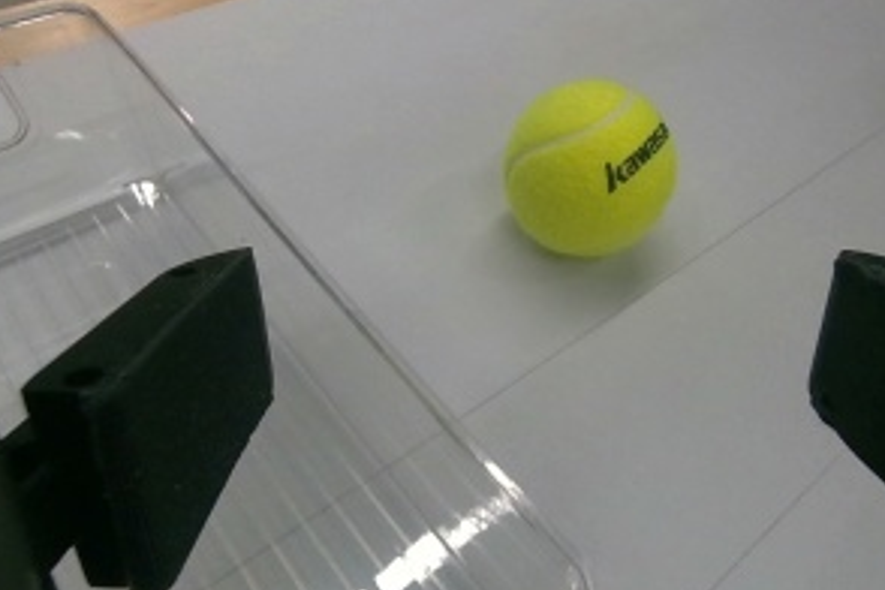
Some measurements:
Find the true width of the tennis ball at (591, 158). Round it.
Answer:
About 6 centimeters, judging by the image.
